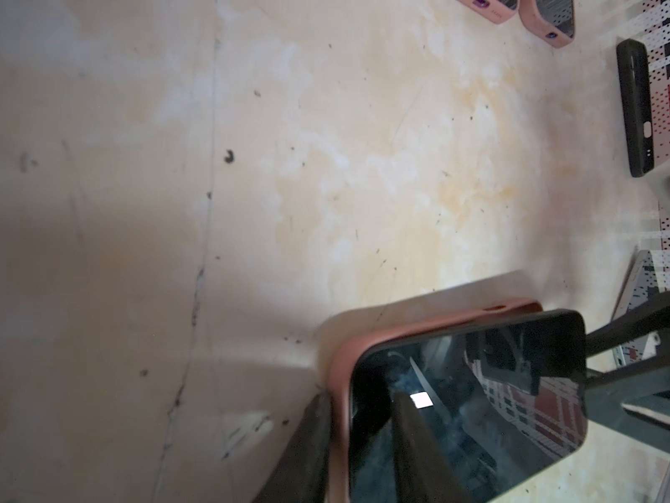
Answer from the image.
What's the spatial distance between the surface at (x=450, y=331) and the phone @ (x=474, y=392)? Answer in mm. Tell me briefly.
Around 25 millimeters, point to point.
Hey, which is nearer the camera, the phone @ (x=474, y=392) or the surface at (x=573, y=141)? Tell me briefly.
The phone @ (x=474, y=392) is in front.
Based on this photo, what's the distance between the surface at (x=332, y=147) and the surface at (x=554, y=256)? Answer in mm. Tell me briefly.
~190 millimeters
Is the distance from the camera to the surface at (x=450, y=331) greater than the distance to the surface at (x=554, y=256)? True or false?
false
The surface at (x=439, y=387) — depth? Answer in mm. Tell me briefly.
Roughly 101 millimeters.
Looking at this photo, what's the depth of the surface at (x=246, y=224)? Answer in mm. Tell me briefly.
Roughly 90 millimeters.
